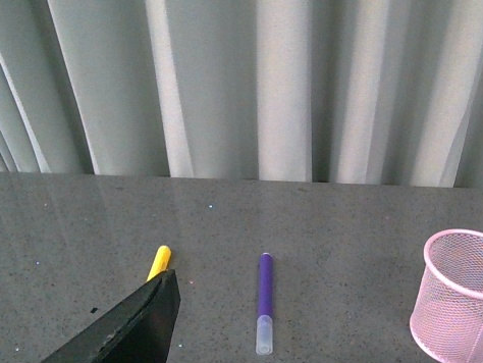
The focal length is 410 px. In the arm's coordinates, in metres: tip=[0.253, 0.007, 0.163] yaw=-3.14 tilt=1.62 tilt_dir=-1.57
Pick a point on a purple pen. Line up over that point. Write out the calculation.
Purple pen: at (264, 322)
Spot straight below the gripper: below the picture
Gap right in the picture ≈ -0.040 m
Gap up in the picture ≈ 0.218 m
Picture right, in the arm's axes = (cos(yaw), sin(yaw)) = (cos(-3.14), sin(-3.14)) = (-1.000, -0.002)
Picture up, in the arm's axes = (-sin(yaw), cos(yaw)) = (0.002, -1.000)
Move = gap right · picture right + gap up · picture up = -0.040 · (-1.000, -0.002) + 0.218 · (0.002, -1.000) = (0.040, -0.218) m
Goal = tip + move = (0.253, 0.007) + (0.040, -0.218) = (0.293, -0.211) m
Distance to move = √(0.040² + (-0.218)²) = 0.222 m
Lined up before the move (within 0.02 m)? 0.222 ≥ 0.02, so no
